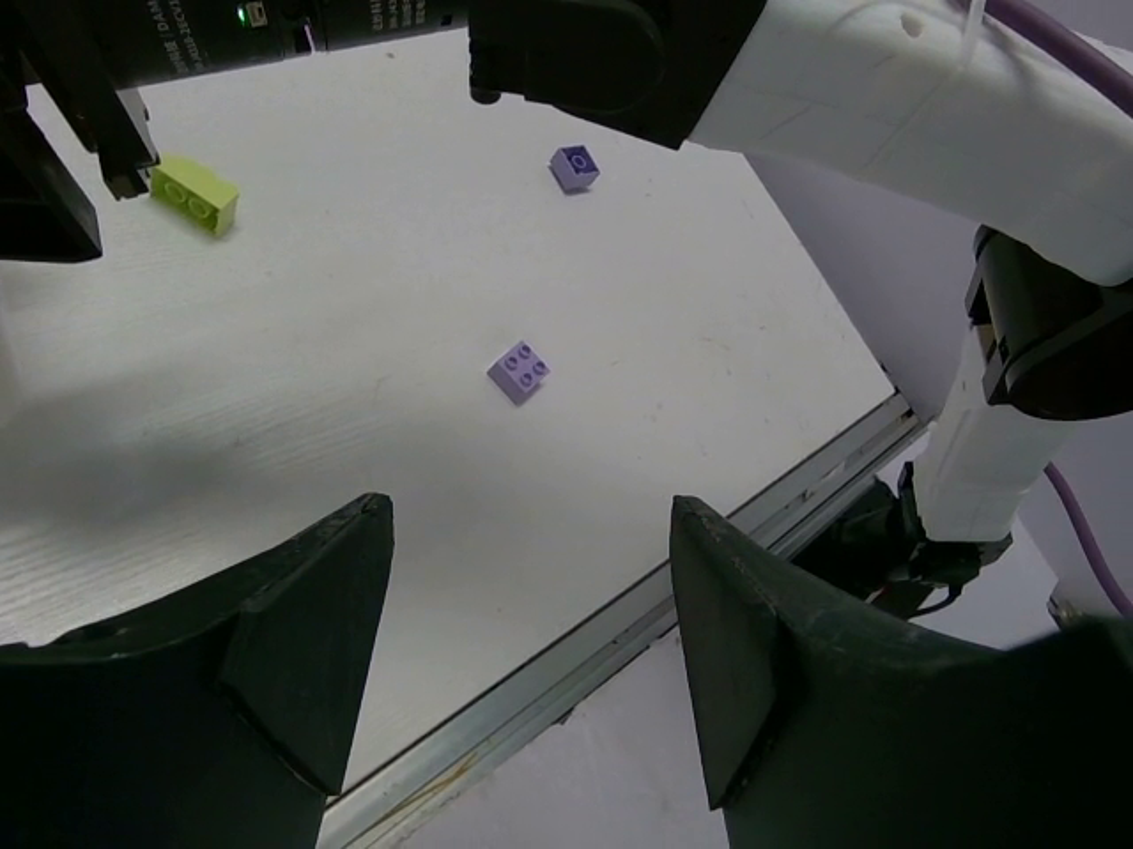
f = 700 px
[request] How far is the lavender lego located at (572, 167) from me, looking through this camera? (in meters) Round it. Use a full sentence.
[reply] Looking through the camera, the lavender lego located at (572, 167) is about 0.62m away.
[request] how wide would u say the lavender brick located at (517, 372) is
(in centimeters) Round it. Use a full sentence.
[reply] The width across the lavender brick located at (517, 372) works out to 4cm.
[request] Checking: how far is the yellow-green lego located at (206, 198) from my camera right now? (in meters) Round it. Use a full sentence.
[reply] The yellow-green lego located at (206, 198) sits 0.42m from the camera.
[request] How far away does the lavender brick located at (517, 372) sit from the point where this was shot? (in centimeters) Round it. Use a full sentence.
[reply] The estimated depth of the lavender brick located at (517, 372) from the camera is 51cm.
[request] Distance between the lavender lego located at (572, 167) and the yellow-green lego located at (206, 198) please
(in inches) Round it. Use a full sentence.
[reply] A string stretched from the lavender lego located at (572, 167) to the yellow-green lego located at (206, 198) would measure 12in.
